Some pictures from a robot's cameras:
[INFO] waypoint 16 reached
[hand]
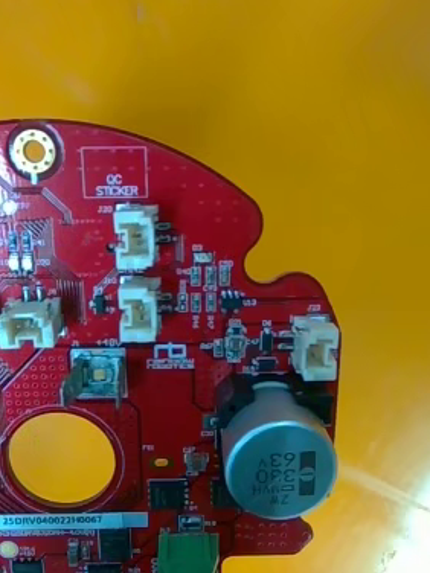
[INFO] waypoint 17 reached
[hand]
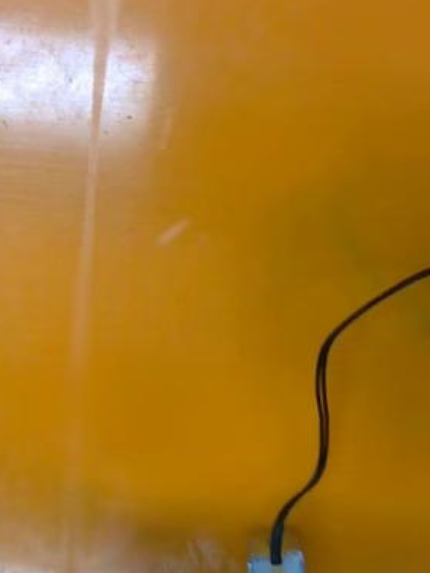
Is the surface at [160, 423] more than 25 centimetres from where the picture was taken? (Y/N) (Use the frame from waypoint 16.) N.
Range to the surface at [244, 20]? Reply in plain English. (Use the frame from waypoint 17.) It's 11.2 centimetres away.
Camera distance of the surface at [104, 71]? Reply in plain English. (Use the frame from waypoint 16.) It's 15.7 centimetres away.
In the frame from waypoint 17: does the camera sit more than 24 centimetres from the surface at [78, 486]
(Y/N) N.
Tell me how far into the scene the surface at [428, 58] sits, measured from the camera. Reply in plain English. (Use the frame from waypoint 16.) About 16.1 centimetres.
